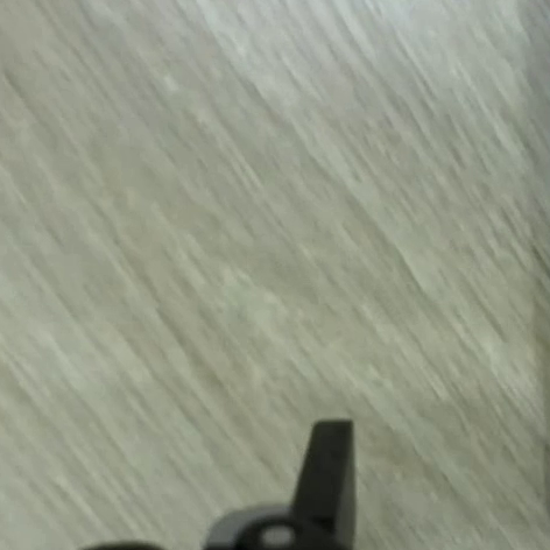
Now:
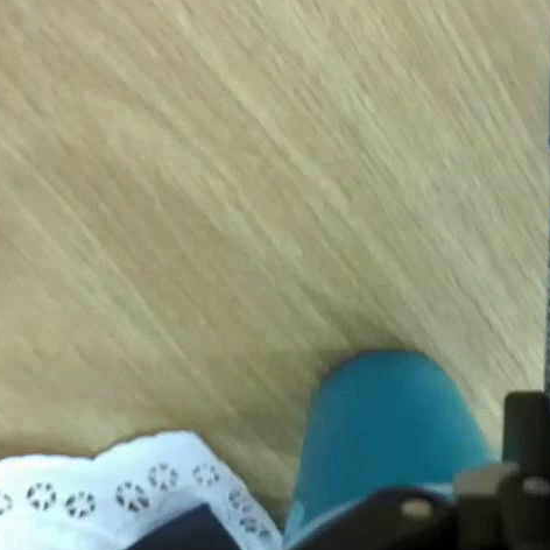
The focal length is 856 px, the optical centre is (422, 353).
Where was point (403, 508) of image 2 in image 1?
on the gripper
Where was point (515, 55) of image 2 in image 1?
out of view
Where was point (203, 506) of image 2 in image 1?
out of view
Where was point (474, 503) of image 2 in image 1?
on the gripper
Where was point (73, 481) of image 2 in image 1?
out of view
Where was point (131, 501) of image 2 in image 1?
out of view
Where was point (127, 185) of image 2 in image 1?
out of view
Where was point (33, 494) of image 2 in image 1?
out of view
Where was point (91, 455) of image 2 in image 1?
out of view
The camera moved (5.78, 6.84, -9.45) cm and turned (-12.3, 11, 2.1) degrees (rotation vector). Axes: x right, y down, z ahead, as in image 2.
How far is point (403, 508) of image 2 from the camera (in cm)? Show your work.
In image 1: it moves with the camera, so can't triangulate
Depth by eye ≈ 12.0 cm
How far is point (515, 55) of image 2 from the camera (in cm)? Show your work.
In image 1: out of view, so can't triangulate
Depth by eye ≈ 28.6 cm
